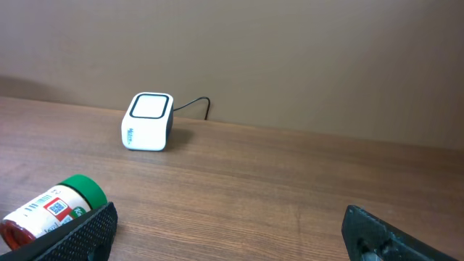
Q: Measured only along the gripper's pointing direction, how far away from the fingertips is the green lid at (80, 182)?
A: 16.1 cm
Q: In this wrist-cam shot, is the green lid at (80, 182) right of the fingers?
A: no
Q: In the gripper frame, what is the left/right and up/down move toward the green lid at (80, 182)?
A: 18.5 cm left, 10.6 cm down
